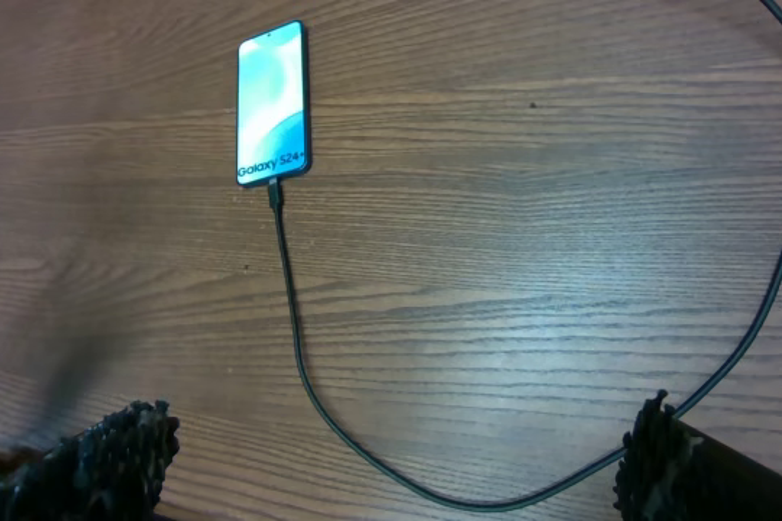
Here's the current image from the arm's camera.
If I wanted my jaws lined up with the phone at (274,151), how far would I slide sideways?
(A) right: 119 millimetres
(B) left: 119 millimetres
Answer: (B) left: 119 millimetres
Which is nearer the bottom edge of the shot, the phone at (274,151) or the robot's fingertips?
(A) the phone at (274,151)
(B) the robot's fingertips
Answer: (B) the robot's fingertips
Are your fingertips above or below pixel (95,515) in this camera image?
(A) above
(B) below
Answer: (A) above
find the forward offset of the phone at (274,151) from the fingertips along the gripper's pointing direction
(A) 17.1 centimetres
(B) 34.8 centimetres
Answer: (B) 34.8 centimetres
